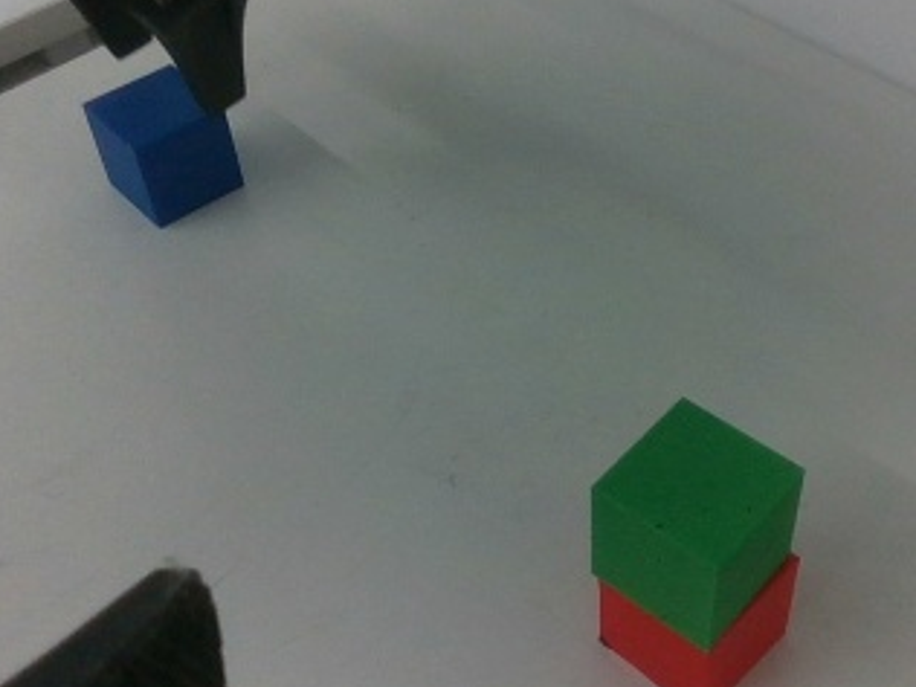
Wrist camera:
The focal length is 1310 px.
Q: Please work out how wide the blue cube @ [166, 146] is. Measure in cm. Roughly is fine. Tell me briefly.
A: From the image, the width of the blue cube @ [166, 146] is estimated at 6 cm.
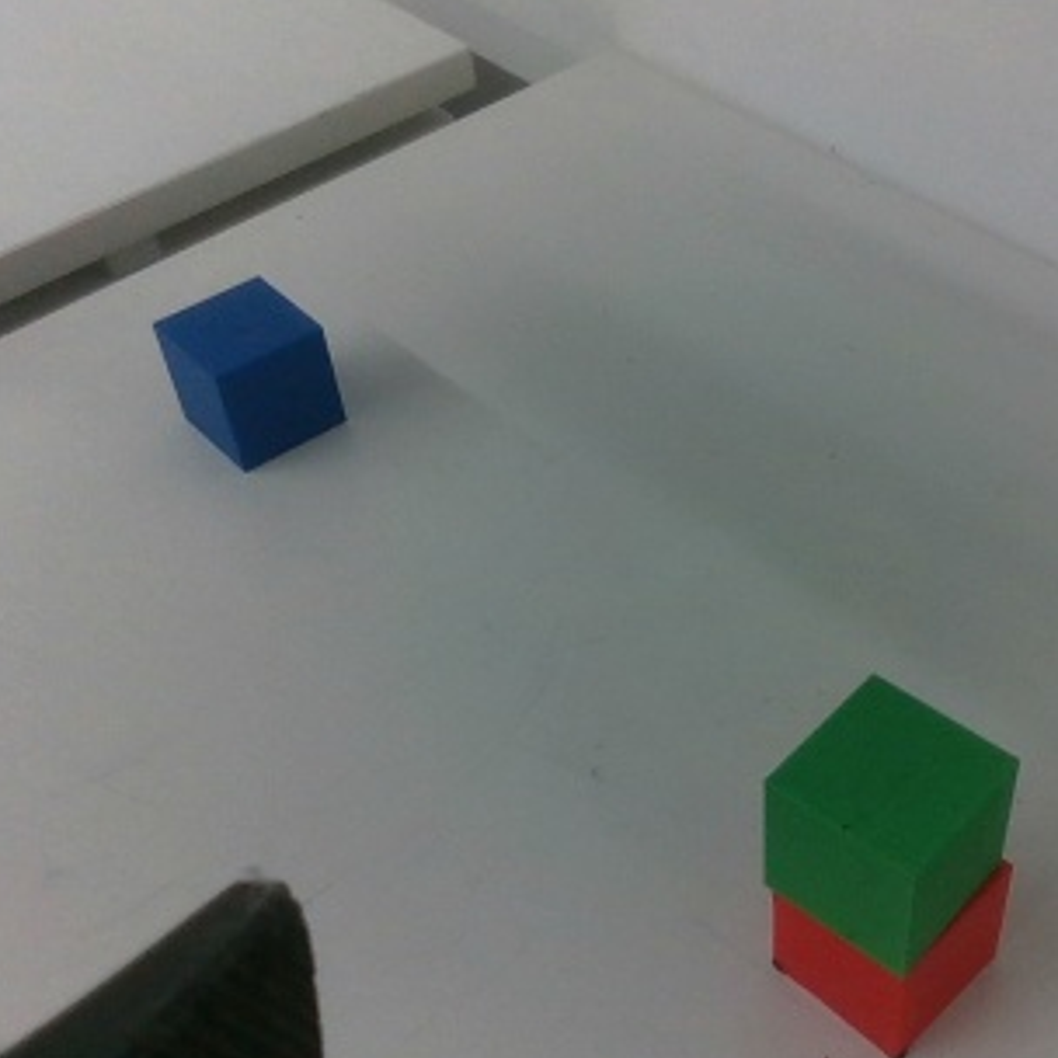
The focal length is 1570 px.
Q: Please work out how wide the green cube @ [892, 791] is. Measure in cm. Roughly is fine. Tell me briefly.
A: From the image, the width of the green cube @ [892, 791] is estimated at 6 cm.
